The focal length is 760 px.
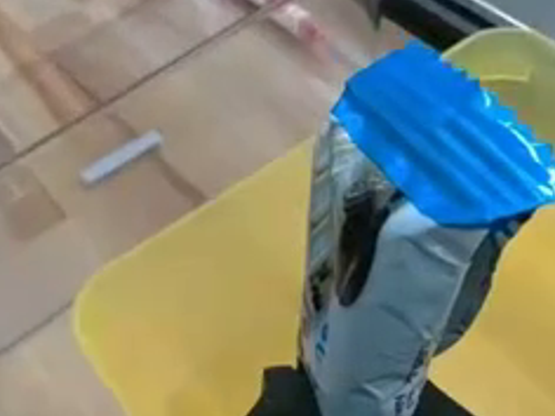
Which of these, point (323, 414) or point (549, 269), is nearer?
point (323, 414)

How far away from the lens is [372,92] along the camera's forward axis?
0.265ft

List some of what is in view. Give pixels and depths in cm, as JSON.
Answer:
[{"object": "blue-and-white bar", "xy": [398, 264], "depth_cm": 7.1}]

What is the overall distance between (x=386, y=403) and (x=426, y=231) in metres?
0.023

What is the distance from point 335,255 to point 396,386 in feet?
0.051

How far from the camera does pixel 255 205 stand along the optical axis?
255 mm

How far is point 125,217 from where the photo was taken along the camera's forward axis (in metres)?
0.332

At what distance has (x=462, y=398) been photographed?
25.7 centimetres

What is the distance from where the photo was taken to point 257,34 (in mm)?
398

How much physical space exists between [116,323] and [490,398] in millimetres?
127

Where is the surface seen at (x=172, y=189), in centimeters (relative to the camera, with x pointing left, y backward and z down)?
(4.5, -33.8, -0.8)

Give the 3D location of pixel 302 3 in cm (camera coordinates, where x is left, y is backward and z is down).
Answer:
(-1.3, -41.0, -10.5)

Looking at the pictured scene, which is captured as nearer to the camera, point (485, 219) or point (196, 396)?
point (485, 219)

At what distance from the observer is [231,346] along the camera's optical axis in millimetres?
282

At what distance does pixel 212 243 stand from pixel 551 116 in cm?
13.6

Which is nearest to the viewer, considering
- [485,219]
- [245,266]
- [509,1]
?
[485,219]

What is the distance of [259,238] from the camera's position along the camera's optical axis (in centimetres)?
26.5

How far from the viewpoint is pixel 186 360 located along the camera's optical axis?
11.03 inches
